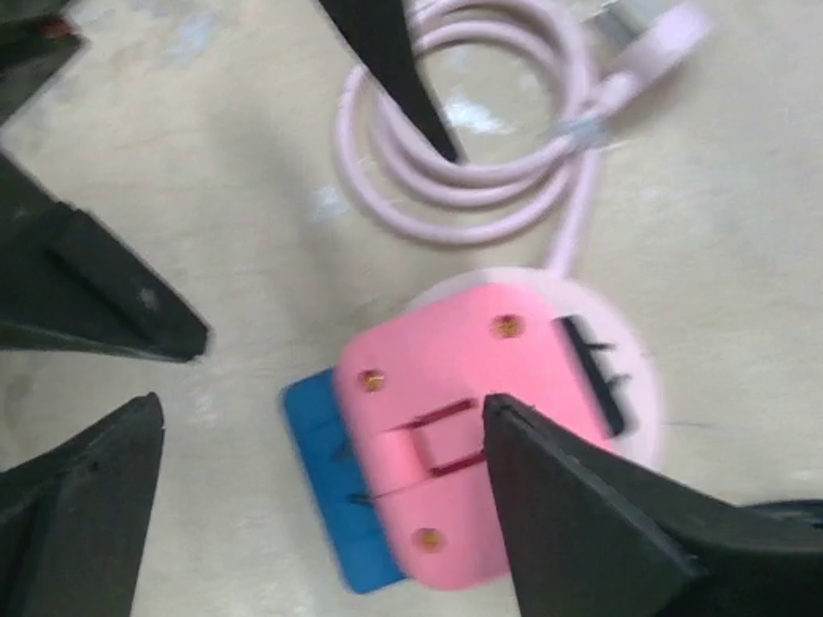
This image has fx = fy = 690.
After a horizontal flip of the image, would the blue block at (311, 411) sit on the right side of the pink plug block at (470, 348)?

yes

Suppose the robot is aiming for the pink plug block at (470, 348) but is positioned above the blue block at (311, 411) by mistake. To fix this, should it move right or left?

right

